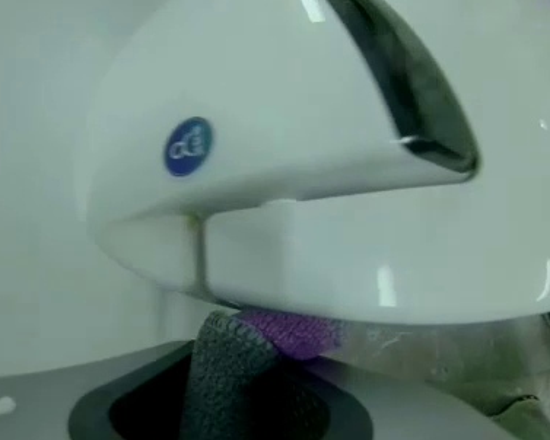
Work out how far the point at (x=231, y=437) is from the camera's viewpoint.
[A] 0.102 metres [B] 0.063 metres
[B] 0.063 metres
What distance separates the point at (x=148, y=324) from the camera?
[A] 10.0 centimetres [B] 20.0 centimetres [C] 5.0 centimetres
[B] 20.0 centimetres
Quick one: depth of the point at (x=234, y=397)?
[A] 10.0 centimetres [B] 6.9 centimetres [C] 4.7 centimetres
[B] 6.9 centimetres
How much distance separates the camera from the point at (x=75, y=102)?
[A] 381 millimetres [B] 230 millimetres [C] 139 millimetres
[C] 139 millimetres
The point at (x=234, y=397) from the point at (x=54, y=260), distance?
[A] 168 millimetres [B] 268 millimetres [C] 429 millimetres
[A] 168 millimetres
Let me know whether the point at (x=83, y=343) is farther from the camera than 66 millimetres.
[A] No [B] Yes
[B] Yes
